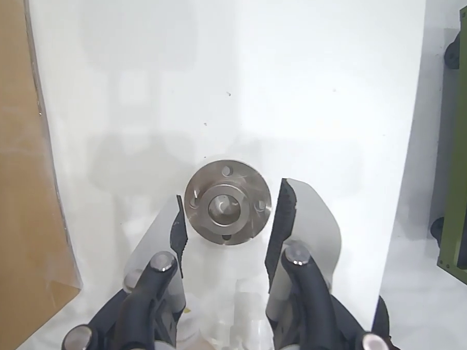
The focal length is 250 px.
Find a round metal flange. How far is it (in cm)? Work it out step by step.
Location: (226, 196)
Edge pixels: (227, 160), (227, 244)
Span in pixels = 244 − 160 = 84 px
Actual span ≈ 5.3 cm
Distance = focal length × actual span / span in pixels = 250 × 5.3 / 84 = 15.8 cm
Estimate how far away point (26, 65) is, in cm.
15.3
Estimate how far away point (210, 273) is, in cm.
17.4
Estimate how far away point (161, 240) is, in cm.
9.8
